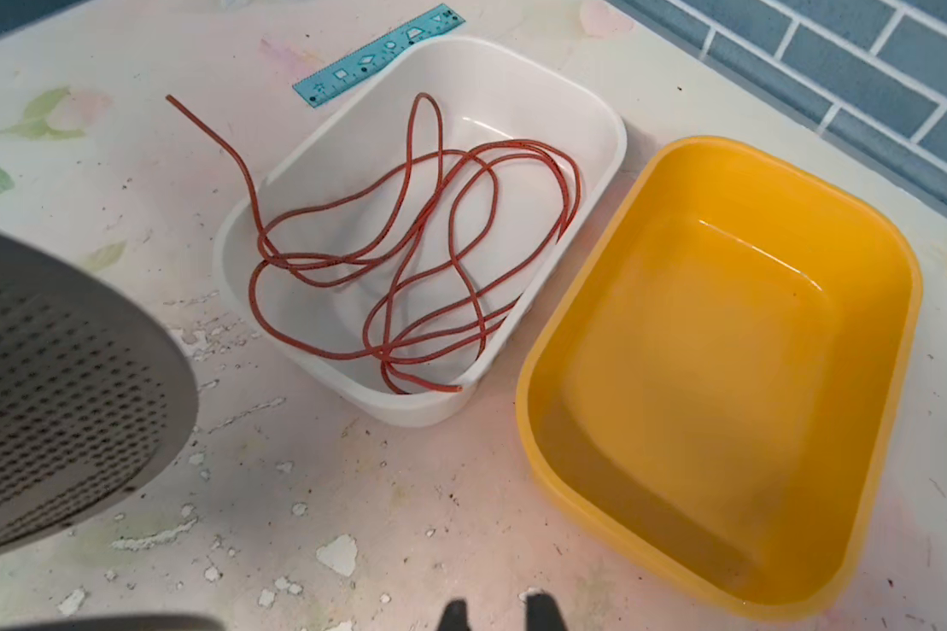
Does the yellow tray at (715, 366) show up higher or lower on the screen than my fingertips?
higher
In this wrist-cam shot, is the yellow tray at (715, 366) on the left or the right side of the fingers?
right
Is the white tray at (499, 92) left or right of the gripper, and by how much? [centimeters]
right 1.0
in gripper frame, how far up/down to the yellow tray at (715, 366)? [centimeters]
down 11.1
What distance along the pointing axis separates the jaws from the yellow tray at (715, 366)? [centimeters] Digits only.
24.0
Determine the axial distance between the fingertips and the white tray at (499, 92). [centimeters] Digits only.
37.7
